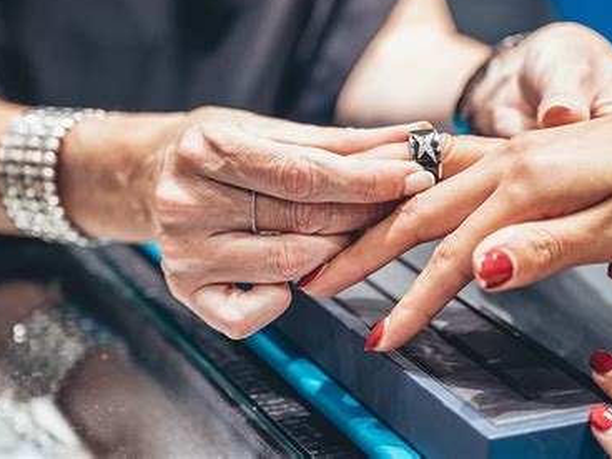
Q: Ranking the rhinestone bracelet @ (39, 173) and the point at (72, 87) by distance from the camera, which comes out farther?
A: the point at (72, 87)
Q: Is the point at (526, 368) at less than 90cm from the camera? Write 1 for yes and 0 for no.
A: 1
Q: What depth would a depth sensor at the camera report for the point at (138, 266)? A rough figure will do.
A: 72cm
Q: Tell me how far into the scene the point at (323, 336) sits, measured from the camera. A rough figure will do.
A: 59cm
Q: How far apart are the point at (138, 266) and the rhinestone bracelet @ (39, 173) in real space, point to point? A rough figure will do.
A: 6cm
